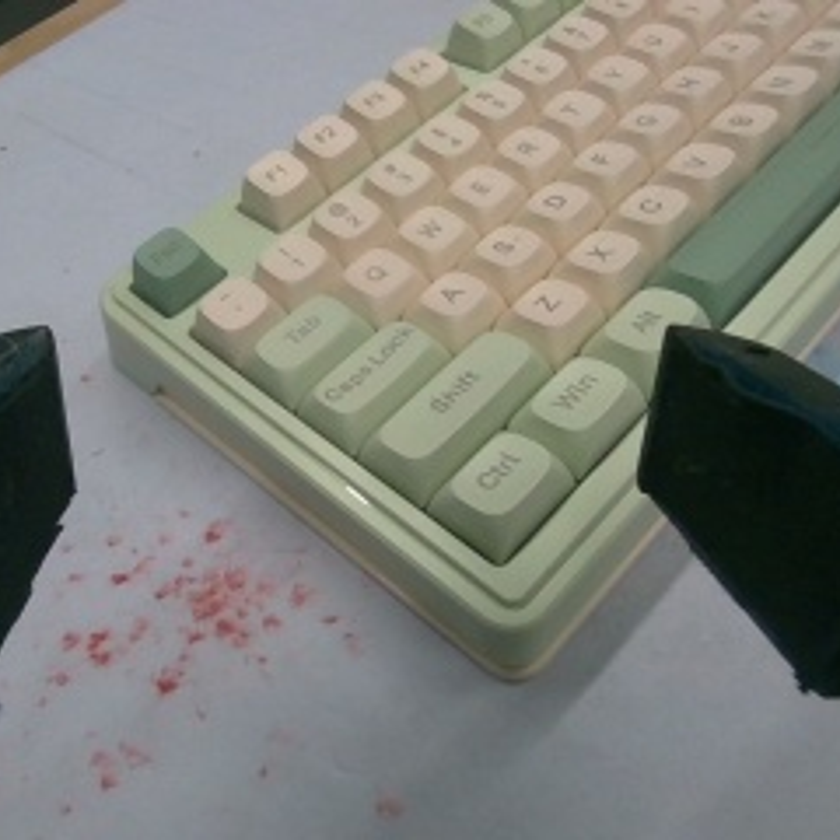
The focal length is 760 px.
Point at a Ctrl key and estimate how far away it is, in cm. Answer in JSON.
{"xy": [512, 484], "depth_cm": 13.8}
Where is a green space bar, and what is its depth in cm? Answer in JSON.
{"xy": [729, 257], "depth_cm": 15.9}
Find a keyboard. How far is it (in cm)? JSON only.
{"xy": [621, 166], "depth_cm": 18.3}
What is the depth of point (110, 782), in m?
0.15
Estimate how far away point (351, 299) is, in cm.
17.8
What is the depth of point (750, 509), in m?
0.09
